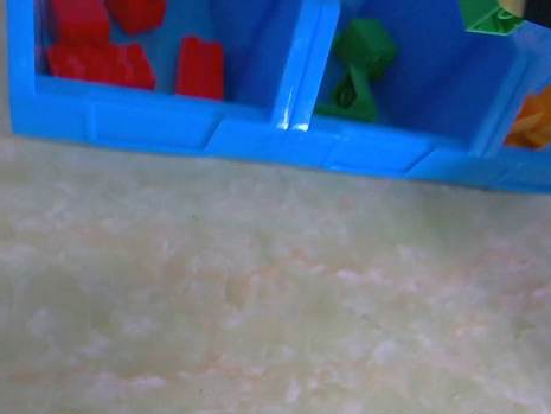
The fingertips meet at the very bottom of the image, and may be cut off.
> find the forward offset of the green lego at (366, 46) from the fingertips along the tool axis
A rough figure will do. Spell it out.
thirty-five centimetres
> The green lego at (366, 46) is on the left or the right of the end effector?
right
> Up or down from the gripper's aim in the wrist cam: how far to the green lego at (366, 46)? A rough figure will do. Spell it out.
up: four centimetres
